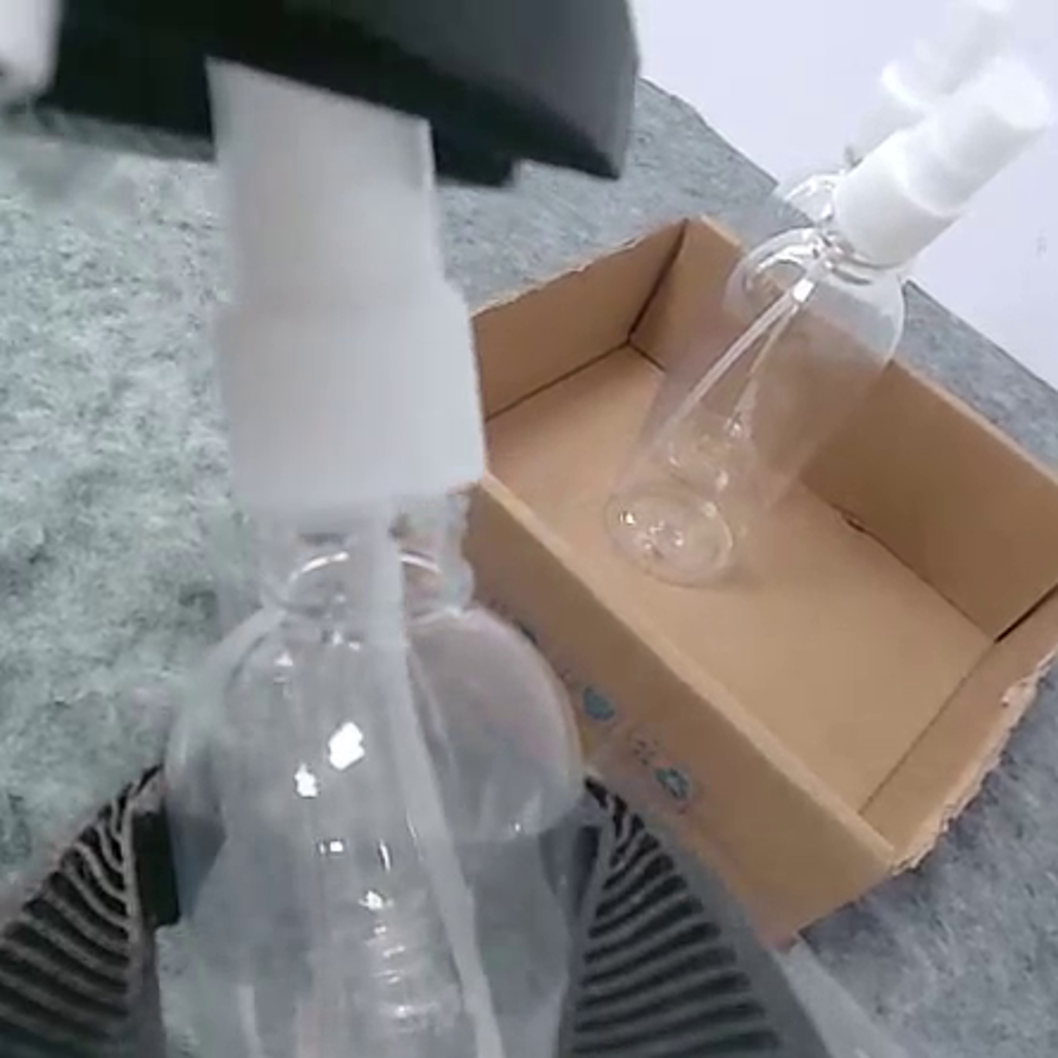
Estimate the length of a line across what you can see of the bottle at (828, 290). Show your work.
True size ≈ 14.1 cm
Opposite edges: (641, 565), (968, 85)
Size in pixels = sqrt((968 - 641)^2 + (565 - 85)^2) = 581 px
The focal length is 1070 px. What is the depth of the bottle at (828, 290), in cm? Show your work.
Depth = focal length * true size / size in pixels = 1070 * 14.1 / 581 = 26.0 cm
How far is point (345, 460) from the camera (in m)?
0.10
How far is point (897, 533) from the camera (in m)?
0.34
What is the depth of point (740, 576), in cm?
31.6
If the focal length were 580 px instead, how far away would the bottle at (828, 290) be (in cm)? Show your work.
Depth = focal length * true size / size in pixels = 580 * 14.1 / 581 = 14.1 cm
